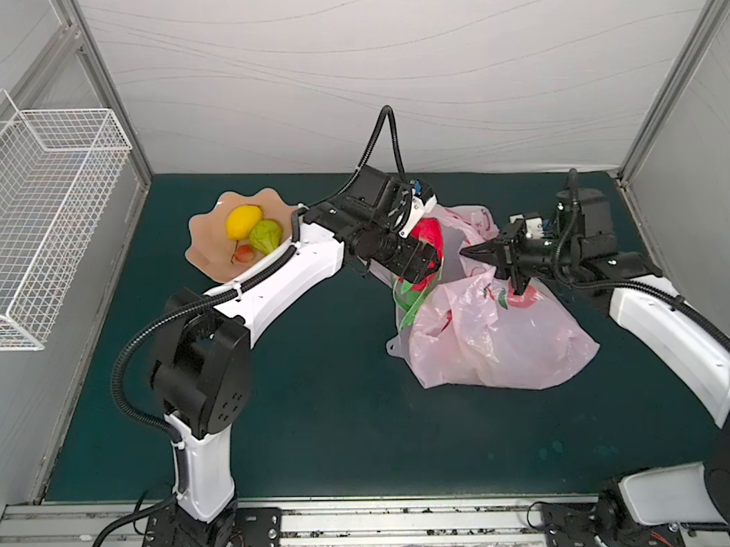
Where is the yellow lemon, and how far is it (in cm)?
(238, 224), 108.4 cm
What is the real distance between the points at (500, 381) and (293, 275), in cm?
44.1
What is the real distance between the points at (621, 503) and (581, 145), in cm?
80.7
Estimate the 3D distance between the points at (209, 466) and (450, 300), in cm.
39.2
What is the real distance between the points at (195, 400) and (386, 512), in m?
0.444
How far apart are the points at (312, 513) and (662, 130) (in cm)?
106.2
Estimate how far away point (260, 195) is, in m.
1.127
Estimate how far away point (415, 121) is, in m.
1.167
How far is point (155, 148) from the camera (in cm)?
120.5
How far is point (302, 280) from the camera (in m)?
0.573
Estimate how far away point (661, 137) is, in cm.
115.8
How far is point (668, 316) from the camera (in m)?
0.540
